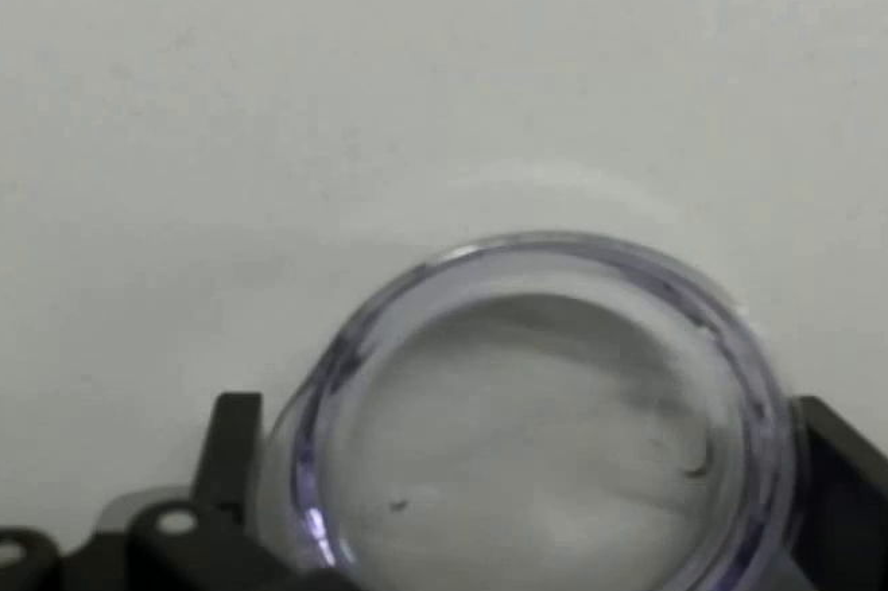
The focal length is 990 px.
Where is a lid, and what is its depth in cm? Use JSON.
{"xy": [530, 459], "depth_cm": 17.4}
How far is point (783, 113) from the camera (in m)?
0.160
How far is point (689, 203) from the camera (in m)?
0.164
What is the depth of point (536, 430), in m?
0.173
